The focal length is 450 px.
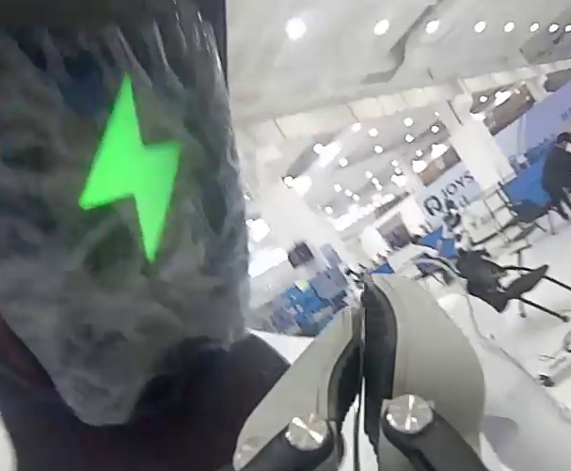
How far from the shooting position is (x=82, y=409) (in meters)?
0.183

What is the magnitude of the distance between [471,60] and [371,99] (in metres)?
1.342

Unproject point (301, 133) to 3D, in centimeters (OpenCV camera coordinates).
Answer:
(26.9, -120.7, 567.9)

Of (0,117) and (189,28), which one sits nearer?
(0,117)

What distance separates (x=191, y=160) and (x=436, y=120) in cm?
616.8

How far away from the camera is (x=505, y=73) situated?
5790 millimetres

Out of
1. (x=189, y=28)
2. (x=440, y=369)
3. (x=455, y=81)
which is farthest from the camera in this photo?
(x=455, y=81)

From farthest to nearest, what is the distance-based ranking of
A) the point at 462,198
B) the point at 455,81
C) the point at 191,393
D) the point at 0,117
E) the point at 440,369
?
the point at 455,81 → the point at 462,198 → the point at 191,393 → the point at 0,117 → the point at 440,369

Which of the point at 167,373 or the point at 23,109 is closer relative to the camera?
the point at 23,109

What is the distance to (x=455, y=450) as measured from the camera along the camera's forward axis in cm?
7.1

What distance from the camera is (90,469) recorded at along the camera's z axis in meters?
0.195

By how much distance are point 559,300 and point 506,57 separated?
3.718 m

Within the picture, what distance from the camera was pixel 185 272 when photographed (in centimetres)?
19.3

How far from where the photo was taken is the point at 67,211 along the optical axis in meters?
0.163

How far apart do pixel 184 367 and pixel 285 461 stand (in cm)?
14.4

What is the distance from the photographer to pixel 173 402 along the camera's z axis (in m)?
0.210

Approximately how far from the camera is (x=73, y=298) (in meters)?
0.169

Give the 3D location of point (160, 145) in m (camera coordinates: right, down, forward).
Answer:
(-0.044, -0.033, 0.181)

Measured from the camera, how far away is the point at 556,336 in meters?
2.847

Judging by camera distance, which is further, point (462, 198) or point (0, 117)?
point (462, 198)

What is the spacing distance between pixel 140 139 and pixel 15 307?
0.074 meters

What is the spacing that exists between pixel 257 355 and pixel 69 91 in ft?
0.545

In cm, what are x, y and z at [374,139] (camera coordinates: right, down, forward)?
(118.9, -119.2, 578.3)
